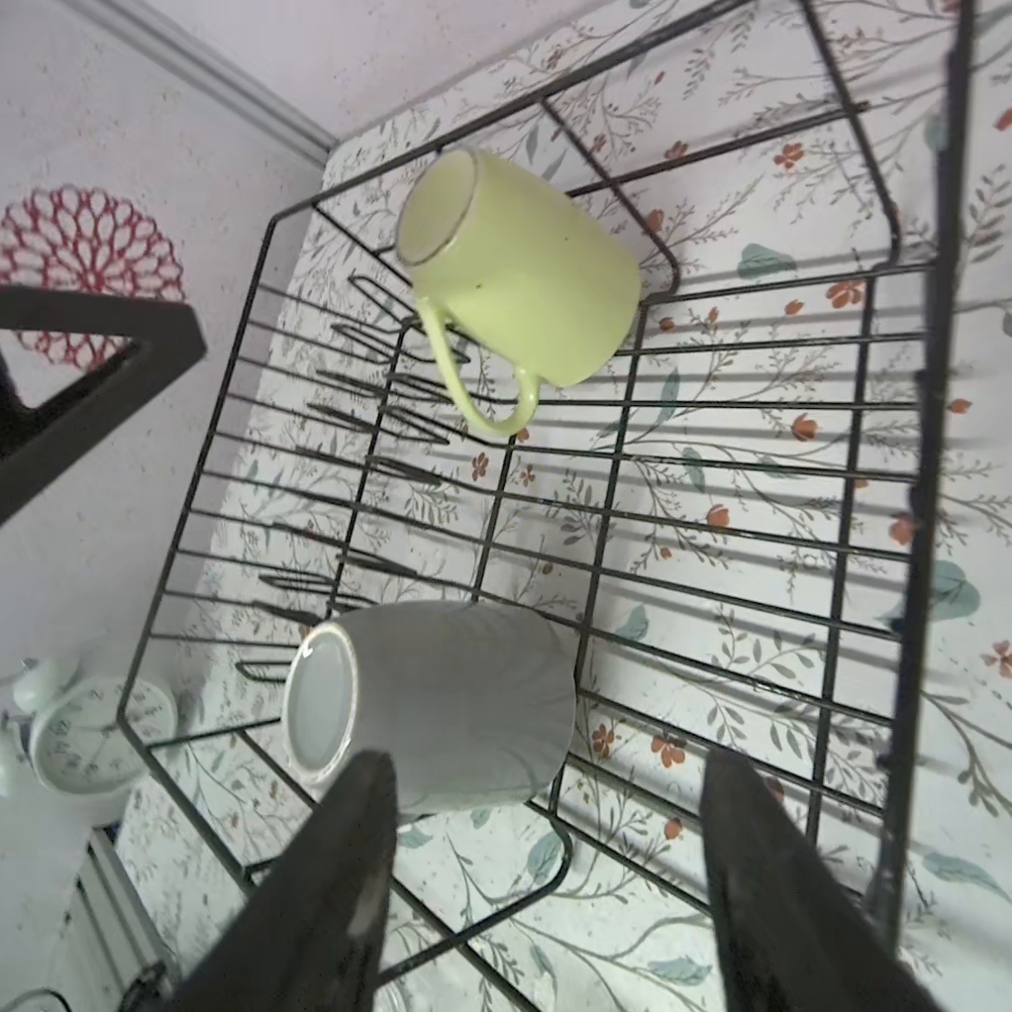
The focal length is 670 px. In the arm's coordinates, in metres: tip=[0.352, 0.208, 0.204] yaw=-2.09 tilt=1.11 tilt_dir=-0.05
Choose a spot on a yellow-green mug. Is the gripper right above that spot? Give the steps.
Yellow-green mug: pixel (512, 264)
Where the gripper would land: (942, 787)
Gap right in the image ≈ -0.098 m
Gap up in the image ≈ 0.189 m
Image right, in the arm's axes = (cos(yaw), sin(yaw)) = (cos(-2.09), sin(-2.09)) = (-0.496, -0.868)
Image up, in the arm's axes = (-sin(yaw), cos(yaw)) = (0.868, -0.496)
Move = gap right * image right + gap up * image up = -0.098 * (-0.496, -0.868) + 0.189 * (0.868, -0.496) = (0.213, -0.009) m
Goal = tip + move = (0.352, 0.208) + (0.213, -0.009) = (0.565, 0.199) m
Distance to move = sqrt(0.213^2 + (-0.009)^2) = 0.213 m
Lined up (within 0.02 m)? 0.213 >= 0.02, so no
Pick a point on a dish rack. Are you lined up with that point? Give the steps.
Dish rack: pixel (354, 504)
Where the gripper would land: (942, 787)
Gap right in the image ≈ -0.341 m
Gap up in the image ≈ 0.165 m
Image right, in the arm's axes = (cos(yaw), sin(yaw)) = (cos(-2.09), sin(-2.09)) = (-0.496, -0.868)
Image up, in the arm's axes = (-sin(yaw), cos(yaw)) = (0.868, -0.496)
Move = gap right * image right + gap up * image up = -0.341 * (-0.496, -0.868) + 0.165 * (0.868, -0.496) = (0.312, 0.214) m
Goal = tip + move = (0.352, 0.208) + (0.312, 0.214) = (0.664, 0.422) m
Distance to move = sqrt(0.312^2 + 0.214^2) = 0.378 m
Lined up (within 0.02 m)? 0.378 >= 0.02, so no
